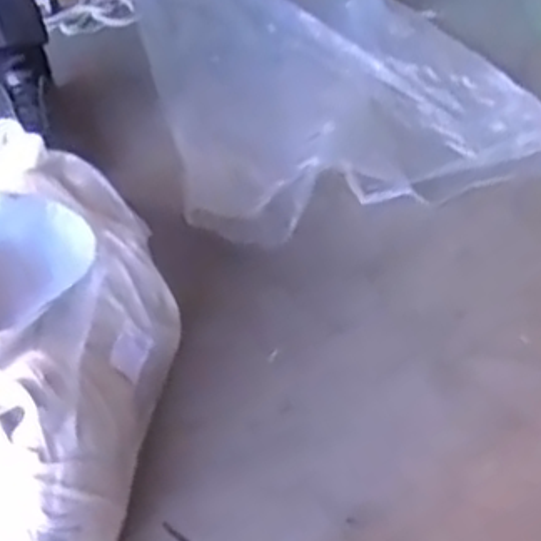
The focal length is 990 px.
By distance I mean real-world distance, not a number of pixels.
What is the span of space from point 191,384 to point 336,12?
796mm

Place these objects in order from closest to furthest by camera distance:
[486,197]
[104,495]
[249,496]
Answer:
[104,495]
[249,496]
[486,197]

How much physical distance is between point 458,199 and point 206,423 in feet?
1.661

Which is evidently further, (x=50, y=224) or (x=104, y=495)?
(x=50, y=224)

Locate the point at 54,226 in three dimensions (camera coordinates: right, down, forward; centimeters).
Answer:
(-21.7, -4.3, 100.3)

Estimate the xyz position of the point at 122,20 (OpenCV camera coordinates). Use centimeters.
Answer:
(-24.5, -40.6, 170.0)

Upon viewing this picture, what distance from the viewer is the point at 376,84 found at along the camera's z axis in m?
1.522

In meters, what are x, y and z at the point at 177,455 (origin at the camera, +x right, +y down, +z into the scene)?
(-0.097, 0.192, 1.018)

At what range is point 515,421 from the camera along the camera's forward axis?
1036 mm

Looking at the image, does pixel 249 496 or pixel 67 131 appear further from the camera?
pixel 67 131

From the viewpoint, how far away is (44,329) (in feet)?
2.964

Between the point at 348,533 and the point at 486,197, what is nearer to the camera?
the point at 348,533

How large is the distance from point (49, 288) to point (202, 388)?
0.218 m

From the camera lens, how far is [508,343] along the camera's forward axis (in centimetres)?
116.8

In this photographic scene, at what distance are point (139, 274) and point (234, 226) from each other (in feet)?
0.779

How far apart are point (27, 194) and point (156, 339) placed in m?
0.192

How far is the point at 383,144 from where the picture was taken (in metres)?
1.417

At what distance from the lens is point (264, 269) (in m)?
1.259

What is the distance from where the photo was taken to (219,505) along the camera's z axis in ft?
3.192

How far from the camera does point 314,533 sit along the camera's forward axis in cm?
94.4

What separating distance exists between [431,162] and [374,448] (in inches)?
20.53

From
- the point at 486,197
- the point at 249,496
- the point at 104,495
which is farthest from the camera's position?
the point at 486,197

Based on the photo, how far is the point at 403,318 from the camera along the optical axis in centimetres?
117.2
